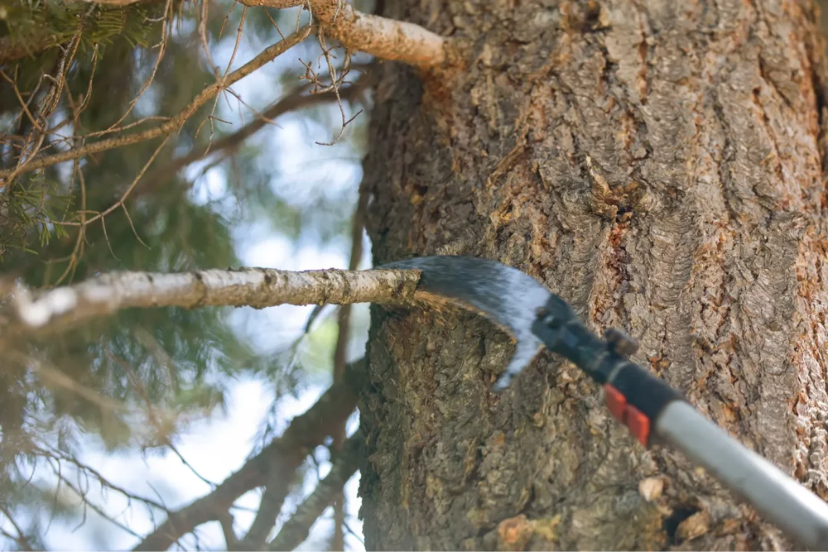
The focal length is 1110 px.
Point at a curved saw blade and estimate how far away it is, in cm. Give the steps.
Position in the image: (487, 298)
Endpoints: (421, 256), (541, 343)
Span in pixels = sqrt((541 - 421)^2 + (343 - 256)^2) = 148 px
Real span ≈ 12.4 cm
Depth = focal length * real span / span in pixels = 1110 * 12.4 / 148 = 93.0 cm
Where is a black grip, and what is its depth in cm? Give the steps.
Position in the image: (601, 359)
Endpoints: (538, 313), (664, 405)
Span in pixels = sqrt((664 - 538)^2 + (405 - 313)^2) = 156 px
Real span ≈ 11.7 cm
Depth = focal length * real span / span in pixels = 1110 * 11.7 / 156 = 83.2 cm
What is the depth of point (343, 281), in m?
0.907
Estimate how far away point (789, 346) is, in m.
0.919
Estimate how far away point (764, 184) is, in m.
1.016
